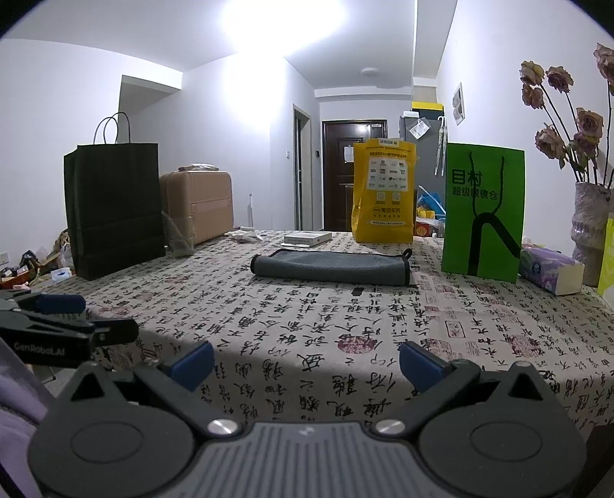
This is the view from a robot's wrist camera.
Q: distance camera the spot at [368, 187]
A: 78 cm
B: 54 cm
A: A
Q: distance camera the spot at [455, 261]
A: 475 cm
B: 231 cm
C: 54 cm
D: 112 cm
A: C
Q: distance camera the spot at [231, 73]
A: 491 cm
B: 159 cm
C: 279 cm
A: C
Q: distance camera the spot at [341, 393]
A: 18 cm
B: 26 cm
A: B
